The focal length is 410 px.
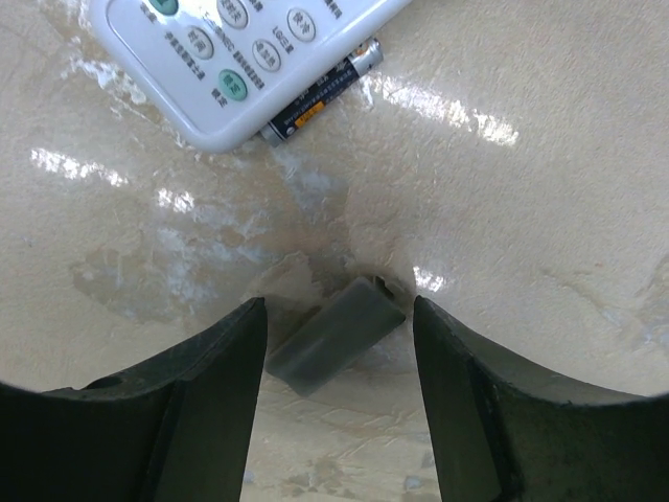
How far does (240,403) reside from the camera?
0.364 ft

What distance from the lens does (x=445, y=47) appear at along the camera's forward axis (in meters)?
0.126

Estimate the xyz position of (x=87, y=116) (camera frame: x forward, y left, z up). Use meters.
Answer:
(0.126, 0.079, 0.044)

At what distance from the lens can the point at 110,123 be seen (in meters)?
0.127

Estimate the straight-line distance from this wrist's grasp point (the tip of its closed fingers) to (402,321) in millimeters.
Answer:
25

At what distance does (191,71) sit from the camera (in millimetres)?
104

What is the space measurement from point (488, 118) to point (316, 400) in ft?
0.407

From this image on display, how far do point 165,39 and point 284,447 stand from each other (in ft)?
0.510

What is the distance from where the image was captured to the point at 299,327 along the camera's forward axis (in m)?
0.156

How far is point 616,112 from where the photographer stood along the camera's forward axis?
0.136 m

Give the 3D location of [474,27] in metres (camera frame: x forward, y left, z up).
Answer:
(0.125, -0.040, 0.070)

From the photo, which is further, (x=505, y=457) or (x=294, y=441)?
(x=294, y=441)

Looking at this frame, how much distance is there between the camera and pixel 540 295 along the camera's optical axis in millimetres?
158

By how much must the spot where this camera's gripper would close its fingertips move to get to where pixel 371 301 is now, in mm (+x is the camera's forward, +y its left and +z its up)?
(-2, -12, 2)

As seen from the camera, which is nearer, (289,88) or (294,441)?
(289,88)

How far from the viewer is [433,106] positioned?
0.132 meters

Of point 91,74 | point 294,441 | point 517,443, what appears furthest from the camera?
point 294,441

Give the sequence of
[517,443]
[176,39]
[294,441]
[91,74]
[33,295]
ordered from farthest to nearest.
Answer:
[294,441] > [33,295] > [91,74] > [176,39] > [517,443]

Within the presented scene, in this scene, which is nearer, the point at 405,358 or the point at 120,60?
the point at 120,60

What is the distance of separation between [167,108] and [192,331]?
3.22 inches

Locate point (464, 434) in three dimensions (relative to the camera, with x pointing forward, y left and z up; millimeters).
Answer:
(86, -26, -37)

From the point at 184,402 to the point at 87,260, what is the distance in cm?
9.5

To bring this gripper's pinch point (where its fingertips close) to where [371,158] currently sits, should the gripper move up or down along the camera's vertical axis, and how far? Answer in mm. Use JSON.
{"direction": "up", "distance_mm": 51}

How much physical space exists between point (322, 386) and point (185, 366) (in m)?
0.090

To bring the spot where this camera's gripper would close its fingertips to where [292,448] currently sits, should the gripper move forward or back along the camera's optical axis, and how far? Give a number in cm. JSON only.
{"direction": "forward", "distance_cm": 2.6}

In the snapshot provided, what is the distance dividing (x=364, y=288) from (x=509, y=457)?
0.087m

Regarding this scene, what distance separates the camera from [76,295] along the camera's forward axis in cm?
14.6
